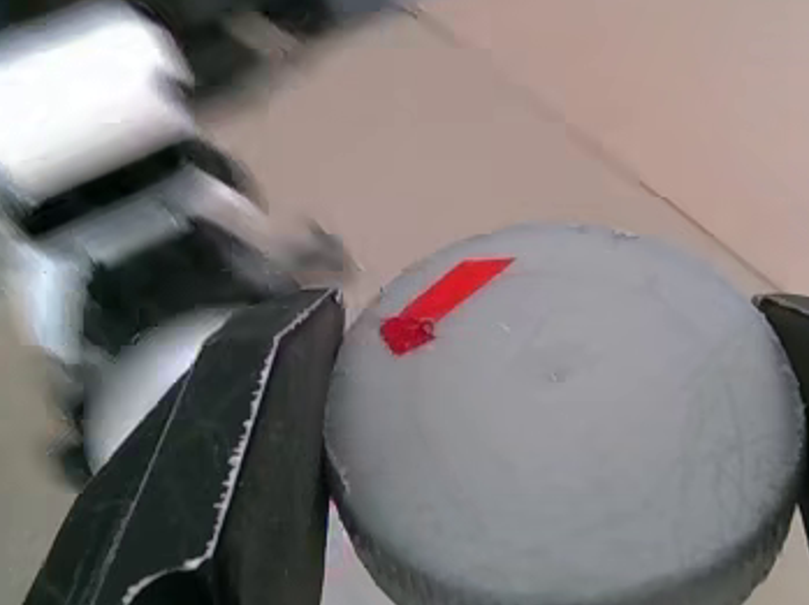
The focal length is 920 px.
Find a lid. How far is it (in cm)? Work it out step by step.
Position in the image: (564, 469)
Endpoints: (328, 446), (803, 446)
Size in pixels = 803 - 328 = 475 px
Real size: about 4.4 cm
Depth = focal length * real size / size in pixels = 920 * 4.4 / 475 = 8.5 cm
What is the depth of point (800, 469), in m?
0.083
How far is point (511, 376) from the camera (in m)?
0.091
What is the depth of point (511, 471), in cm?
8.2
